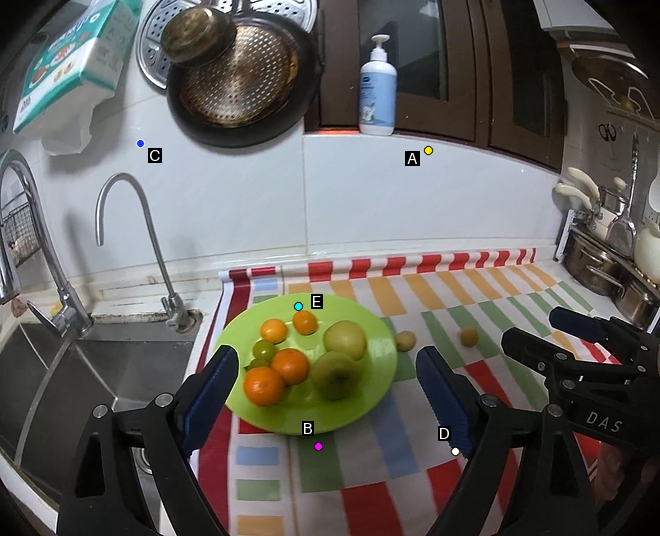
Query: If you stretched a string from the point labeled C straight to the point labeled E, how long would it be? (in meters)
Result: 0.382 metres
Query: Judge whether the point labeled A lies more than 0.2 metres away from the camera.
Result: Yep
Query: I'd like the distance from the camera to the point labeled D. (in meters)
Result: 0.185 metres
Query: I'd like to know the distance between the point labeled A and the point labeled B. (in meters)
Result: 0.455 metres
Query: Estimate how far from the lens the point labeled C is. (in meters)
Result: 0.286 metres
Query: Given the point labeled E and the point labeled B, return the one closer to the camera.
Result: The point labeled B
